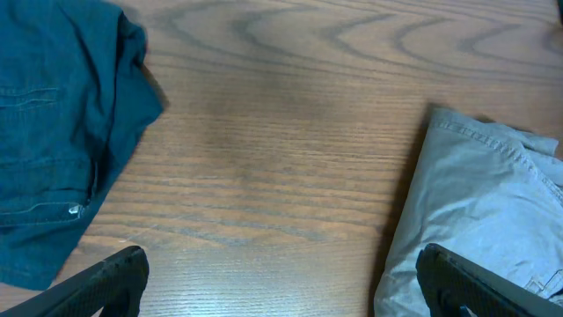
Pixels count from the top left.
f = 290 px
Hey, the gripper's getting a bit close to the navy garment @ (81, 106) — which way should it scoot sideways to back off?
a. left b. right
b
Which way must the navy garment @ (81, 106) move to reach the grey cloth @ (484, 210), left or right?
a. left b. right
b
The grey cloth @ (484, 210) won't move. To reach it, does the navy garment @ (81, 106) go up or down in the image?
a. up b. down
b
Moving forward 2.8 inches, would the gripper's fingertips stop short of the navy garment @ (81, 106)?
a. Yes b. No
a
